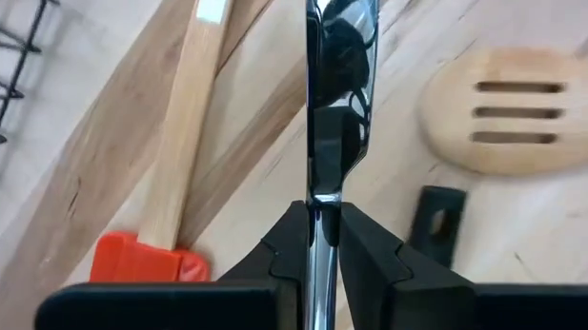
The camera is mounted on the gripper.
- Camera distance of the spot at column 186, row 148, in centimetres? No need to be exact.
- 16 cm
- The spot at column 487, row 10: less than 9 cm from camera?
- Nope
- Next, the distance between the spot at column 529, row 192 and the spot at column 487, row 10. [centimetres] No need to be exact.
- 10 cm
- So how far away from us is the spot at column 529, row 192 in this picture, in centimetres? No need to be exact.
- 17 cm
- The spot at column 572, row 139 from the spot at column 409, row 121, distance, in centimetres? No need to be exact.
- 8 cm
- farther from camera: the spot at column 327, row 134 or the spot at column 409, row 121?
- The spot at column 409, row 121
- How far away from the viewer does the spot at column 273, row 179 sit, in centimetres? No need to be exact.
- 17 cm
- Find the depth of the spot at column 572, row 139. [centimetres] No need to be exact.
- 15 cm
